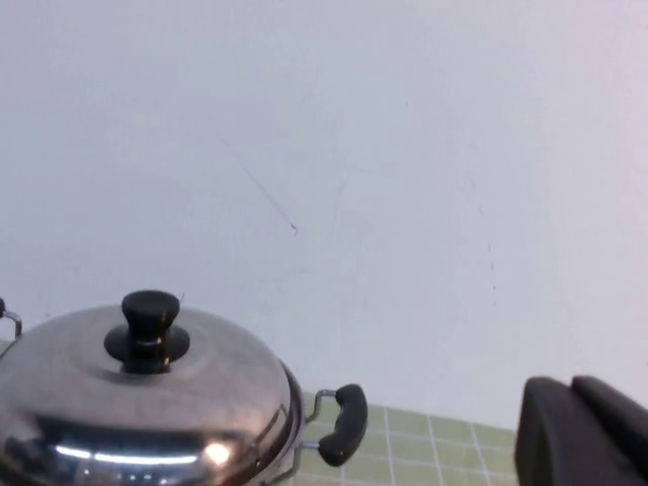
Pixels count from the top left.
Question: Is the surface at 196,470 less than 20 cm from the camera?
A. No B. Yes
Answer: A.

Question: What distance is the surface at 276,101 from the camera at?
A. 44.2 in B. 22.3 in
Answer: B.

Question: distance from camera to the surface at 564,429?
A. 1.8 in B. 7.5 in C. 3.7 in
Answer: C.

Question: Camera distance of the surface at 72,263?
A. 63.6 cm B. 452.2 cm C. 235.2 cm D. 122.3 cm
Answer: A.

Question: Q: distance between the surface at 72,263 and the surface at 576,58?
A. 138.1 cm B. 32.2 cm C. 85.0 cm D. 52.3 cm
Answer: D.

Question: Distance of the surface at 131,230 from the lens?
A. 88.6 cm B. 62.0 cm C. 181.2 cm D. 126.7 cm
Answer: B.

